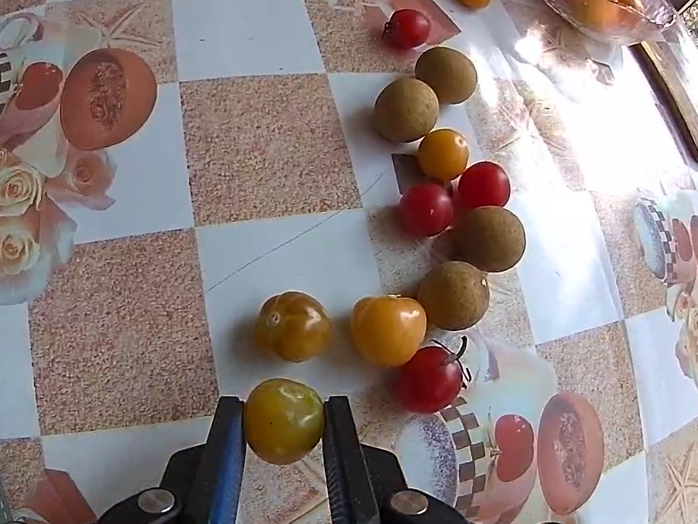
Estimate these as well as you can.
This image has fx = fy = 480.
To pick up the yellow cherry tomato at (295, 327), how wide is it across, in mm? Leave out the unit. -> 24
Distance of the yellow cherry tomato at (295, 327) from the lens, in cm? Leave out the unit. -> 14.5
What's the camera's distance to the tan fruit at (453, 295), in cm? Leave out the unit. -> 15.2
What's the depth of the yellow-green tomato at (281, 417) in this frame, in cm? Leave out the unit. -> 11.3
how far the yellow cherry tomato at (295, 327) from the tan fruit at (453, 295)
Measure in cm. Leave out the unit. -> 5.4
